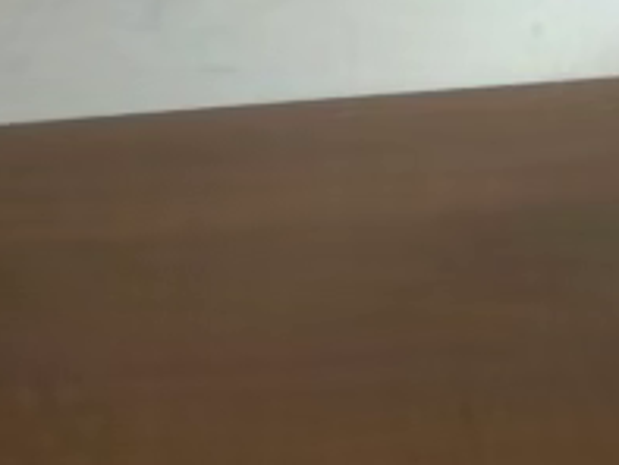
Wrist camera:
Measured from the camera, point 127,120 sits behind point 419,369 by 23 centimeters.
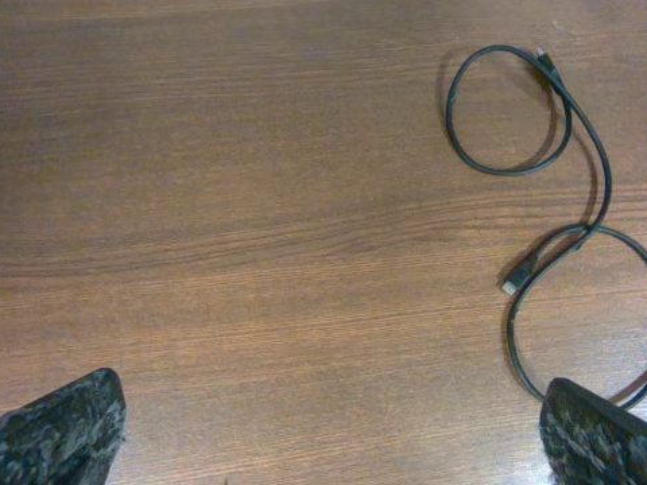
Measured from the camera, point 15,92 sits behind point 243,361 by 6 centimeters.
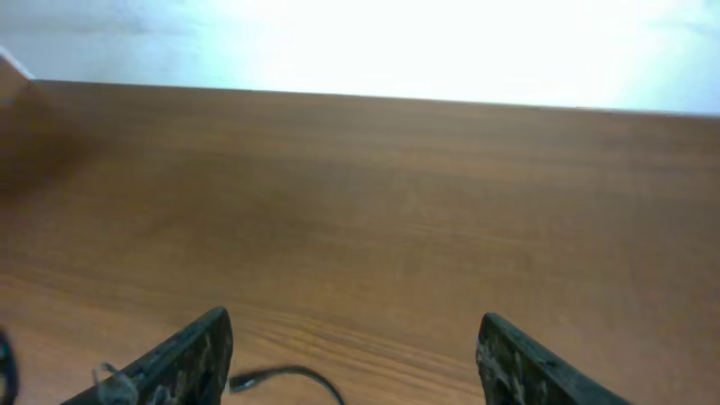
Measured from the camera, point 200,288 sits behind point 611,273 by 7 centimeters.
